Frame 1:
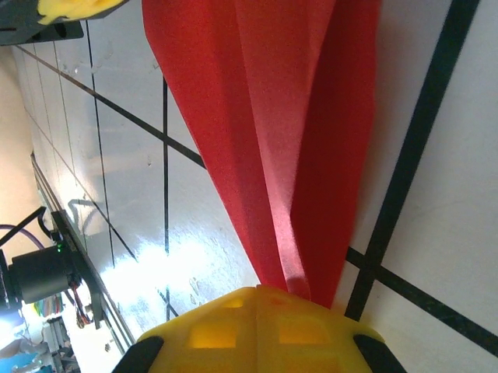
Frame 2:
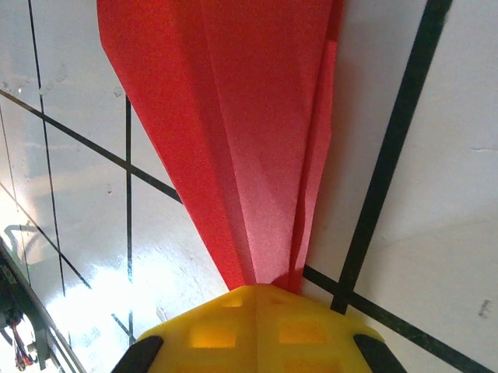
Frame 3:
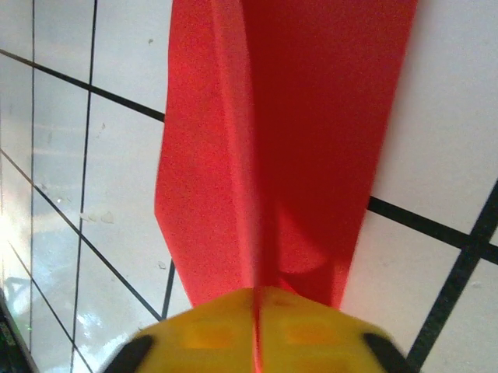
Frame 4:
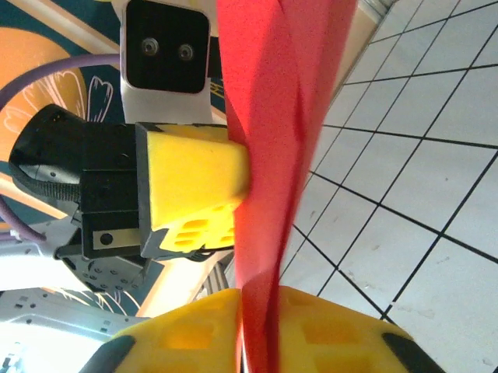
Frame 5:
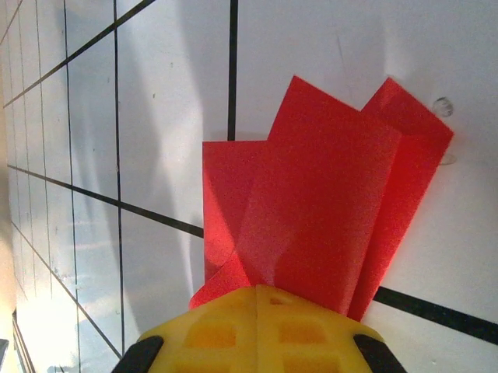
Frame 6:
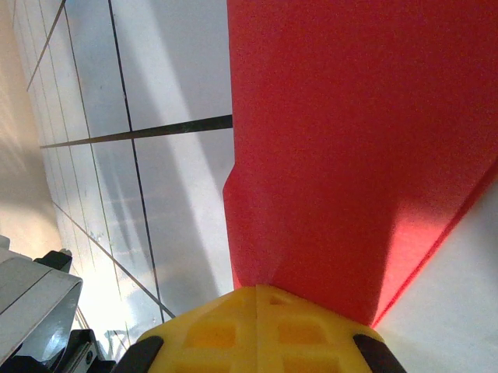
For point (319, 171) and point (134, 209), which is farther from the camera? Point (134, 209)
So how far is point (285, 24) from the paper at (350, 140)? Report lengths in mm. 29 mm
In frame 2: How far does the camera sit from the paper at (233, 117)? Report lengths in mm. 81 mm
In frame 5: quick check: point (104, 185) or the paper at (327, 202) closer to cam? The paper at (327, 202)
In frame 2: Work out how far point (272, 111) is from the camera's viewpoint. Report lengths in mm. 74 mm
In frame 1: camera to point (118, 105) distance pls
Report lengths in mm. 172 mm
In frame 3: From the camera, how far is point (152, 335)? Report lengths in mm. 65 mm
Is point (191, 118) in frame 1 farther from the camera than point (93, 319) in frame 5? Nope
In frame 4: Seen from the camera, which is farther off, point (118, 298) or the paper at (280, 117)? Point (118, 298)
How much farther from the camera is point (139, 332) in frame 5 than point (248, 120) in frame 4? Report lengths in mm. 88 mm
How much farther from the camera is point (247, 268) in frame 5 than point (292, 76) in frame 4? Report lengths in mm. 24 mm
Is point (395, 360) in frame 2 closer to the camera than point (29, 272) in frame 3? Yep
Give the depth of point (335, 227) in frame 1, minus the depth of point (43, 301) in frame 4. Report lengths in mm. -312 mm
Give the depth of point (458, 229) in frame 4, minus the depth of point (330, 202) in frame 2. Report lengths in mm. 218 mm
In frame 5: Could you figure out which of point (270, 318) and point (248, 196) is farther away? Point (248, 196)
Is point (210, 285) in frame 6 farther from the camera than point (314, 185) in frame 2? Yep
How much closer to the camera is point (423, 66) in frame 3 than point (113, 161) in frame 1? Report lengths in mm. 126 mm
